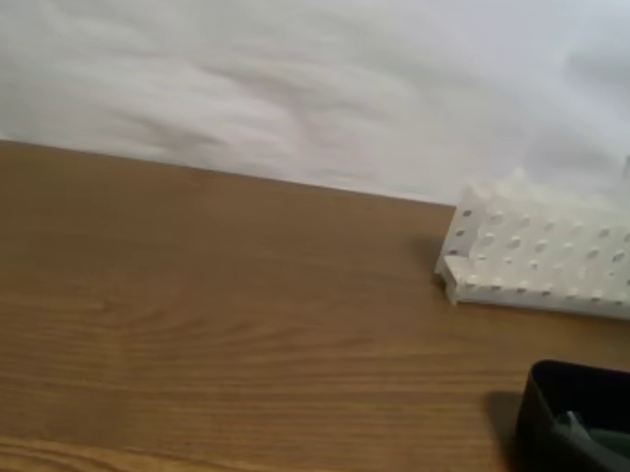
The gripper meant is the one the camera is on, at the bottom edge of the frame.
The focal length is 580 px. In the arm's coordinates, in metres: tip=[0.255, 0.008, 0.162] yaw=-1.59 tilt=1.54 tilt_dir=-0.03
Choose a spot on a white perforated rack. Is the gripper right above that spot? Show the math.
White perforated rack: pixel (553, 249)
Spot straight below the gripper: below the image
Gap right in the image ≈ 0.242 m
Gap up in the image ≈ 0.350 m
Image right, in the arm's axes = (cos(yaw), sin(yaw)) = (cos(-1.59), sin(-1.59)) = (-0.019, -1.000)
Image up, in the arm's axes = (-sin(yaw), cos(yaw)) = (1.000, -0.019)
Move = gap right · image right + gap up · image up = 0.242 · (-0.019, -1.000) + 0.350 · (1.000, -0.019) = (0.345, -0.249) m
New position = tip + move = (0.255, 0.008) + (0.345, -0.249) = (0.600, -0.241) m
Length of the move = √(0.345² + (-0.249)²) = 0.425 m
Lined up (within 0.02 m)? 0.425 ≥ 0.02, so no
